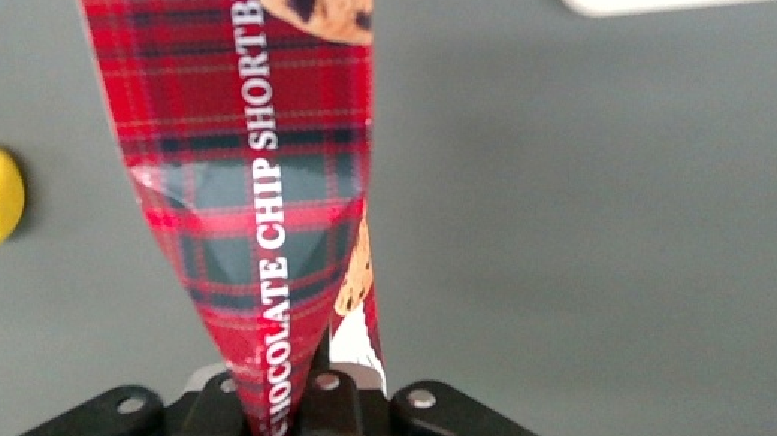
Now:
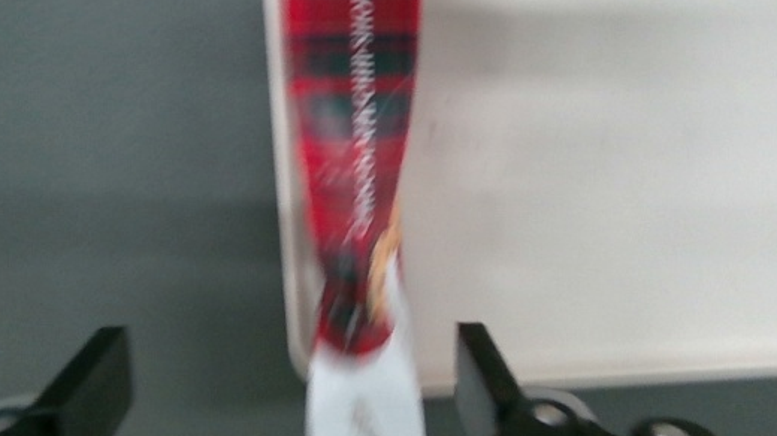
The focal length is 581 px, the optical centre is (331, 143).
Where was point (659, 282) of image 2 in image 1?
out of view
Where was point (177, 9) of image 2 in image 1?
out of view
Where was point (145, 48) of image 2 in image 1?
out of view
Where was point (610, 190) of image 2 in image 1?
out of view
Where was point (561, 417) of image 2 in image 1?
on the gripper
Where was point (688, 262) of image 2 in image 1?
out of view
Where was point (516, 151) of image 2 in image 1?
out of view
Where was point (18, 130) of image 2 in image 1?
out of view
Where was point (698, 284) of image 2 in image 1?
out of view
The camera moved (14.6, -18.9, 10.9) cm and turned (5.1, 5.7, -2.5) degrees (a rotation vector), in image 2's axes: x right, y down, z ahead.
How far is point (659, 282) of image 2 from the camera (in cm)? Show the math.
In image 1: out of view, so can't triangulate
Depth by eye ≈ 28.1 cm
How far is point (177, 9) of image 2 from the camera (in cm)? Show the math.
In image 1: out of view, so can't triangulate
Depth by eye ≈ 23.9 cm
